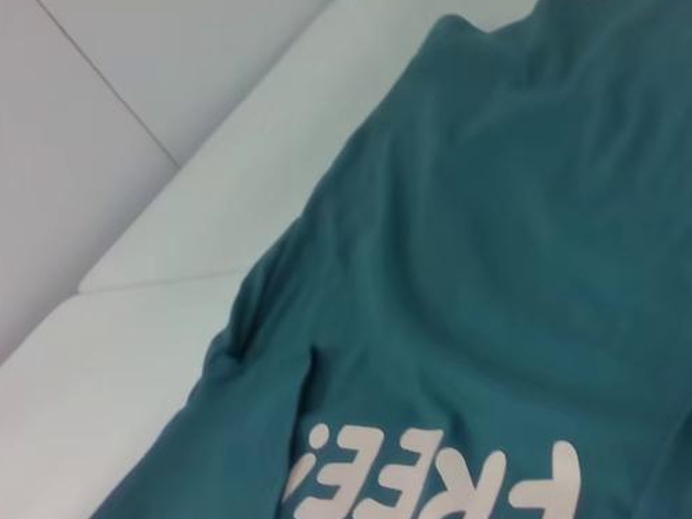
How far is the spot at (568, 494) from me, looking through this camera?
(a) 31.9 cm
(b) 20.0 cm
a
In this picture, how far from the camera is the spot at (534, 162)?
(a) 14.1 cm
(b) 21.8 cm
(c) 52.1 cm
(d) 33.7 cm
c
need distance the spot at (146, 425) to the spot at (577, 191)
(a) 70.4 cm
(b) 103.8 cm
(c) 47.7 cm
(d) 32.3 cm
d
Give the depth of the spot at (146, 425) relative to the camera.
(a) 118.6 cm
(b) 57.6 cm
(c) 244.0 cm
b
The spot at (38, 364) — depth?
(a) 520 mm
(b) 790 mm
b
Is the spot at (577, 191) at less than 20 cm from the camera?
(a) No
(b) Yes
a
